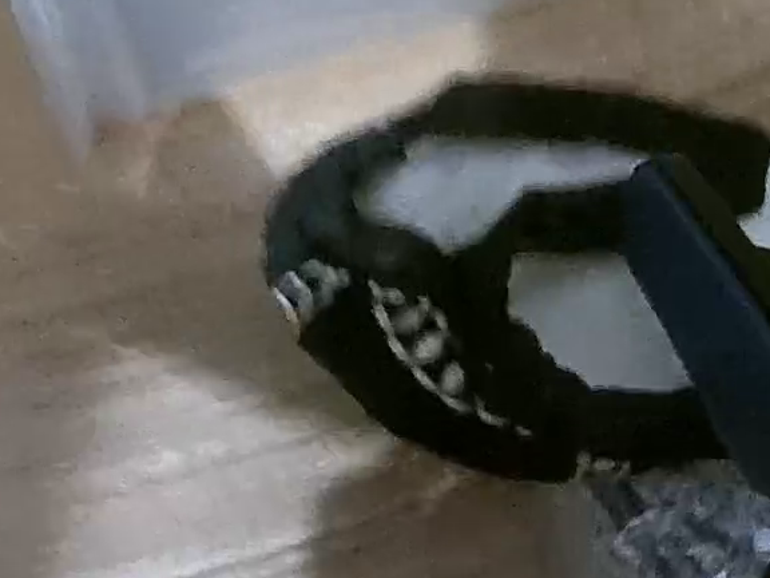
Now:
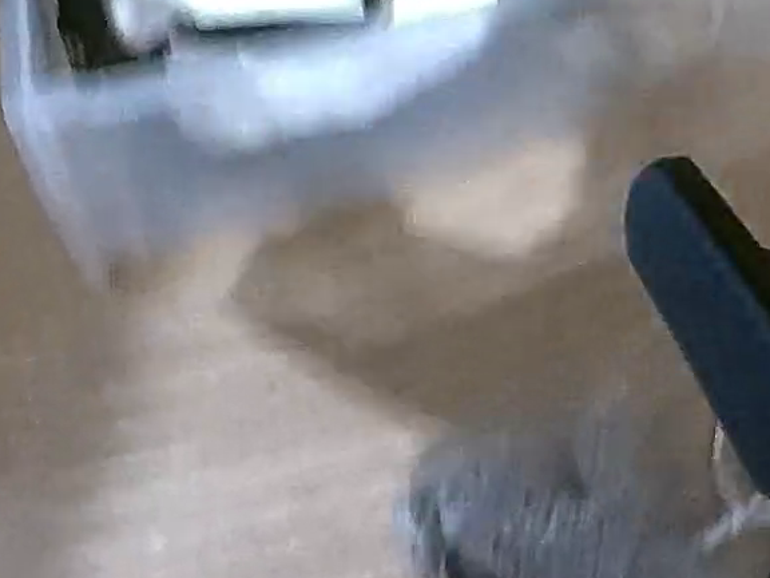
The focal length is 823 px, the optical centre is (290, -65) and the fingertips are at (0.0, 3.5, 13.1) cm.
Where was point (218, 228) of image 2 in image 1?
[216, 76]
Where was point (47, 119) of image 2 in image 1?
out of view
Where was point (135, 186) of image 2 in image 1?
[123, 22]
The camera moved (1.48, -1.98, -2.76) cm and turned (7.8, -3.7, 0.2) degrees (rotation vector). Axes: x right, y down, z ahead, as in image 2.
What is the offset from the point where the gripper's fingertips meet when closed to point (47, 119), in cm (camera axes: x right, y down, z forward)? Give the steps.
Match in image 1: out of view, so can't triangulate
Depth ≈ 14.4 cm
Right of the camera ≈ -4.5 cm
Down from the camera ≈ 3.4 cm
From the fingertips = (right, down, depth) − fingertips = (-4.5, 3.4, 14.4) − (0.0, 3.5, 13.1) = (-4.5, -0.1, 1.3) cm
Between the fingers? maybe
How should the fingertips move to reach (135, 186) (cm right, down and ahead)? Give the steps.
Match in image 1: (123, 22)
Lens distortion: too large to triangulate
Depth ≈ 17.1 cm
Right of the camera ≈ -3.4 cm
Down from the camera ≈ 5.5 cm
From the fingertips = (right, down, depth) − fingertips = (-3.4, 5.5, 17.1) − (0.0, 3.5, 13.1) = (-3.4, 2.0, 4.0) cm
Between the fingers? no
